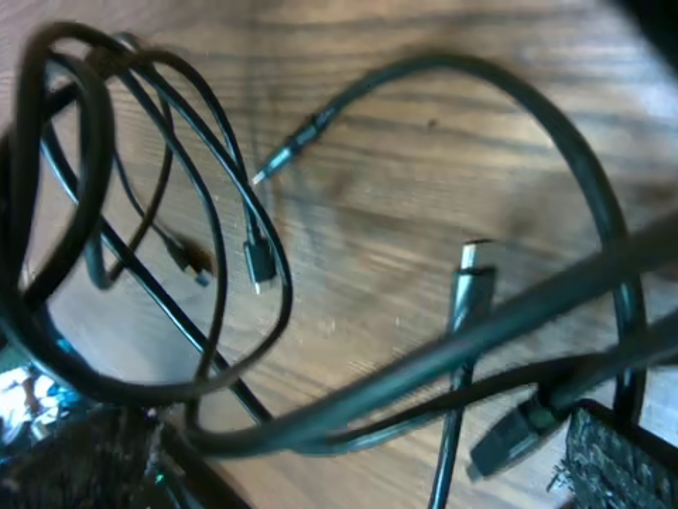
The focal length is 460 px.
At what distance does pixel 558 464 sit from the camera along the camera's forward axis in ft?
0.480

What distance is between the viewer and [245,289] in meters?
0.265

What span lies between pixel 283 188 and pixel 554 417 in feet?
0.481

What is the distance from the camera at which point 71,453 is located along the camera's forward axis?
0.070 m

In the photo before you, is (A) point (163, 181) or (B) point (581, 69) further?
(A) point (163, 181)

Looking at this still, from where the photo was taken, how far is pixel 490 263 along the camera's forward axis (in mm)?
139

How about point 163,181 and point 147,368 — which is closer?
point 163,181

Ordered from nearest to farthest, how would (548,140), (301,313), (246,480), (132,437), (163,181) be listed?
(132,437), (548,140), (301,313), (163,181), (246,480)

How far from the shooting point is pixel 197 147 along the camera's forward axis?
25.1 cm

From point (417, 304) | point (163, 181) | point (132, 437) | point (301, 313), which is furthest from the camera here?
point (163, 181)

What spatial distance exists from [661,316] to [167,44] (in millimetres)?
244

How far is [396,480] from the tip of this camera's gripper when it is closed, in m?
0.147

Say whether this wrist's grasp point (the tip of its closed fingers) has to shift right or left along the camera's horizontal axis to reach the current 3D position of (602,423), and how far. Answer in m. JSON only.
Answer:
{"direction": "right", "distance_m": 0.042}

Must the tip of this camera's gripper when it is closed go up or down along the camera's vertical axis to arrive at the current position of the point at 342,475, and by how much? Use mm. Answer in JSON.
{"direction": "down", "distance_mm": 90}

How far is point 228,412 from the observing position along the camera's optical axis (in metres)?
0.355

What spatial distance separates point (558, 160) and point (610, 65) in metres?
0.024

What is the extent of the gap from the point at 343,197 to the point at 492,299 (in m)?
0.069

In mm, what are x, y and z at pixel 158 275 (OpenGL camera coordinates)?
(-138, -16, -362)

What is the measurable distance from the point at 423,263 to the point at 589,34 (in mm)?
85

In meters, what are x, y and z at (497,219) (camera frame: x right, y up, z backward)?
(0.047, 0.010, -0.133)

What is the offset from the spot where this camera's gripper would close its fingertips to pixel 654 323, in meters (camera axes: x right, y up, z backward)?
(0.067, 0.019, -0.005)

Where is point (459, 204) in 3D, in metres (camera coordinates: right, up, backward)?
(0.038, 0.016, -0.140)

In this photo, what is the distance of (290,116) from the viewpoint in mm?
186

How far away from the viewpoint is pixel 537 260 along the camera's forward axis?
128 millimetres

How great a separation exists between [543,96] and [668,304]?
6.0 centimetres

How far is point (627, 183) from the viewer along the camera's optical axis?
0.104 meters

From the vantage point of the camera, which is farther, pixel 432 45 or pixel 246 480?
pixel 246 480
